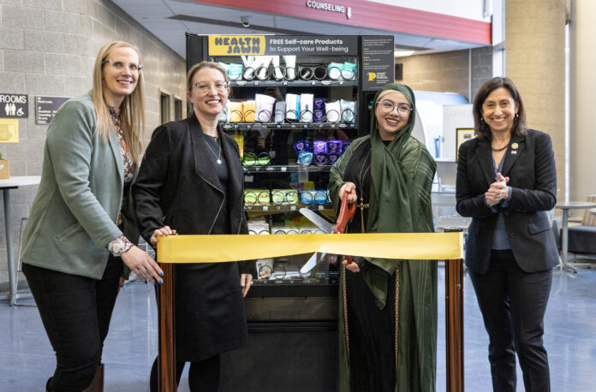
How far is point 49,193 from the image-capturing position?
2121 mm

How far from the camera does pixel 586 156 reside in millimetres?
8320

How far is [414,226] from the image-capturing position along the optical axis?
262 centimetres

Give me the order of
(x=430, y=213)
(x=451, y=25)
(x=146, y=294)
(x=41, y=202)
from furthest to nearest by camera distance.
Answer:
(x=451, y=25) → (x=146, y=294) → (x=430, y=213) → (x=41, y=202)

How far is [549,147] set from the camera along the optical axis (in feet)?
8.61

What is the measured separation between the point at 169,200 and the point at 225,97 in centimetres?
49

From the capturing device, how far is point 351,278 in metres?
2.73

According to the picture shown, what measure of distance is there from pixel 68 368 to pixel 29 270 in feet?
1.26

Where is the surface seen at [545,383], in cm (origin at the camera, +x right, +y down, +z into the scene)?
(108, 82, 254)

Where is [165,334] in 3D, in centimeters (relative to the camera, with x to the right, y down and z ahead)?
(-45, 47, 199)

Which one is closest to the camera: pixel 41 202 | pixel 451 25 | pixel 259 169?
pixel 41 202

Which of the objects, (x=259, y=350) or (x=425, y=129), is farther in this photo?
(x=425, y=129)

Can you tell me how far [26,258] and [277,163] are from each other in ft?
6.29

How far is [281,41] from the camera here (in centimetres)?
357

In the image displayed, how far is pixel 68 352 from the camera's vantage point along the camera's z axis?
208 cm

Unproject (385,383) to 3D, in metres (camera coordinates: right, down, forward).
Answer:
(0.40, 0.86, 2.68)

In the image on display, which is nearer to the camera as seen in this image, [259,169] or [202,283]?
[202,283]

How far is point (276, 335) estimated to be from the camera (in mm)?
3139

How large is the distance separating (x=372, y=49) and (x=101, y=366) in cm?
237

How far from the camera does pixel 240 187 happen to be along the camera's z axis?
8.07 feet

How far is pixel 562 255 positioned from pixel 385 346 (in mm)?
5477

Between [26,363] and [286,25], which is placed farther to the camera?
[286,25]

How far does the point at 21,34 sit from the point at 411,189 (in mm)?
4943
